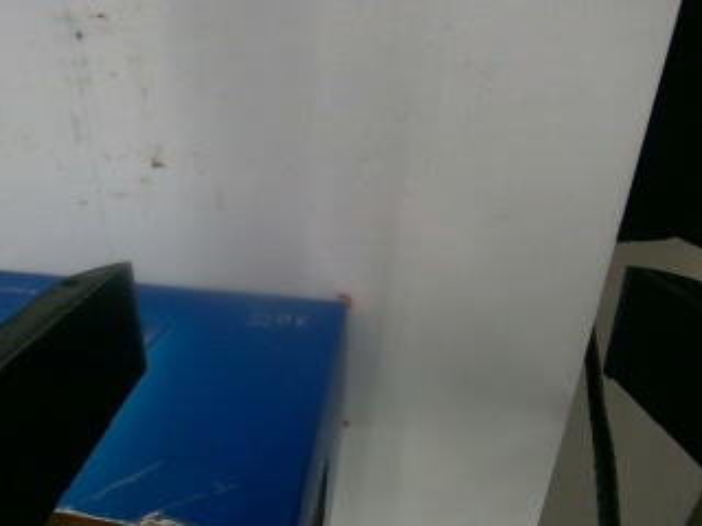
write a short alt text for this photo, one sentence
a scratched blue box sits on a marked white surface between two dark gripper fingers.
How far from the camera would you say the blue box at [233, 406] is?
19.4 centimeters or so.
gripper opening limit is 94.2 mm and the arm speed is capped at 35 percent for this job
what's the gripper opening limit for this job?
94.2 mm
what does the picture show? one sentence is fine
it's a close view from a gripper, with dark fingers at the sides, a glossy blue box at the lower left and a white surface with some smudges and red marks.
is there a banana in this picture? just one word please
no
